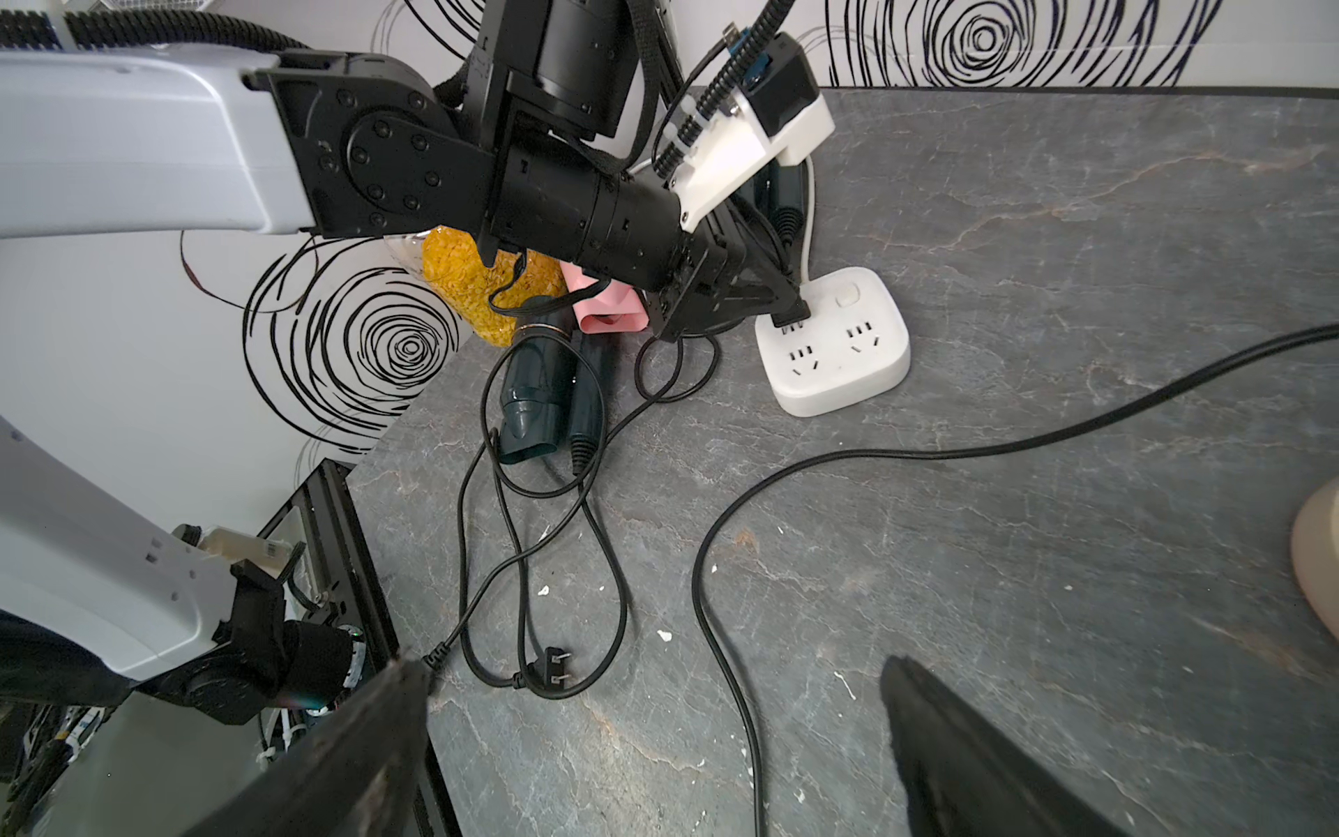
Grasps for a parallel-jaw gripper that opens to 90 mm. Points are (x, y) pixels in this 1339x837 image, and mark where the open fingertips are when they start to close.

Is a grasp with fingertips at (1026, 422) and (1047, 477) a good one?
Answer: Yes

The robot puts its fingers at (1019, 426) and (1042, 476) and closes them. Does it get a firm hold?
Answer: Yes

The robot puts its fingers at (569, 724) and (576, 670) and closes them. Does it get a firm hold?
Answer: Yes

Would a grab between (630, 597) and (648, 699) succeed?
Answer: No

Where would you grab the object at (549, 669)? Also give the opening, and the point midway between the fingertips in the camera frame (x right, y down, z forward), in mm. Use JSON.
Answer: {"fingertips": [[576, 672], [582, 719]], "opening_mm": 28, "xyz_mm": [-53, 181, 325]}

